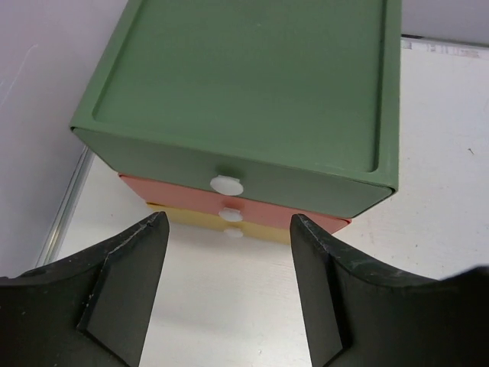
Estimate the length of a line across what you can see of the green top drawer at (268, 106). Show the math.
Actual span ≈ 18.2 cm
Edges: (80, 104), (398, 109)
Apparent span = √((398 − 80)² + (109 − 104)²) = 318 px
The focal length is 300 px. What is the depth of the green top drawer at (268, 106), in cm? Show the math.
Depth = focal length × actual span / apparent span = 300 × 18.2 / 318 = 17.2 cm
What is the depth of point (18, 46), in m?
0.31
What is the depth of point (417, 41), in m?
0.48
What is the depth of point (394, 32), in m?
0.19
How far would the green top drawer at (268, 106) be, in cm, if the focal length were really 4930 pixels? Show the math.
Depth = focal length × actual span / apparent span = 4930 × 18.2 / 318 = 282.2 cm
